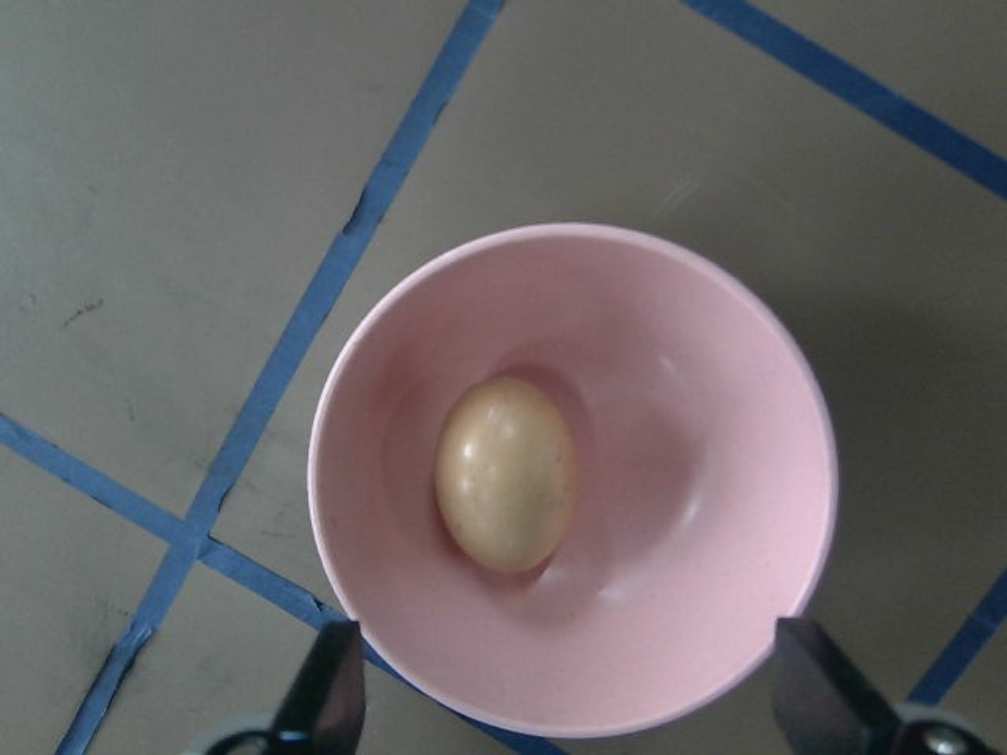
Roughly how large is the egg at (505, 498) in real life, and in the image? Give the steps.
Actual span ~ 5.7 cm
Edges: (505, 376), (505, 571)
Span in the image = 571 - 376 = 195 px
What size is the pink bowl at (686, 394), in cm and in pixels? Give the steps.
Actual span ~ 13.3 cm
Edges: (387, 294), (758, 665)
Span in the image = sqrt((758 - 387)**2 + (665 - 294)**2) = 525 px
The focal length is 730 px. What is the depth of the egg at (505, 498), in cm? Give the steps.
Distance = focal length * actual span / span in the image = 730 * 5.7 / 195 = 21.3 cm
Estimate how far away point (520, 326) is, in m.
0.223
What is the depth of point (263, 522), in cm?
25.2
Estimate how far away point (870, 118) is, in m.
0.219
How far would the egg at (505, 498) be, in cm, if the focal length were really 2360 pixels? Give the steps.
Distance = focal length * actual span / span in the image = 2360 * 5.7 / 195 = 69.0 cm
